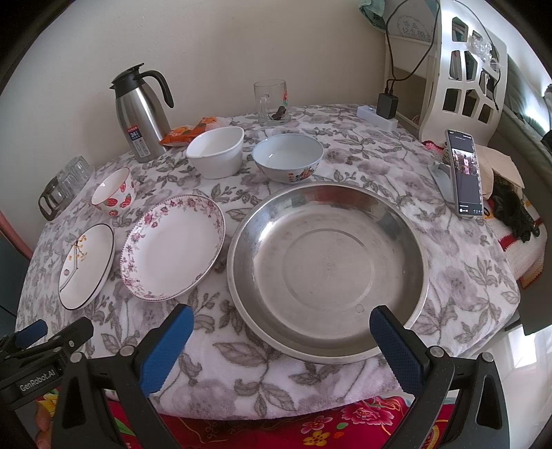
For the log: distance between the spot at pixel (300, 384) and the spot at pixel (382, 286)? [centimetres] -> 14.7 cm
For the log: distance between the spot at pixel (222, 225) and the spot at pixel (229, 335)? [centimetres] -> 14.1 cm
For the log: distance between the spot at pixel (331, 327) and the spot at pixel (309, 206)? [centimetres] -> 17.3 cm
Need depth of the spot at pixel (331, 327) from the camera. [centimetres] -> 21.4 cm
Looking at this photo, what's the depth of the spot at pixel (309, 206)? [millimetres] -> 305 mm
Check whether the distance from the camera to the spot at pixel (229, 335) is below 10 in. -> yes
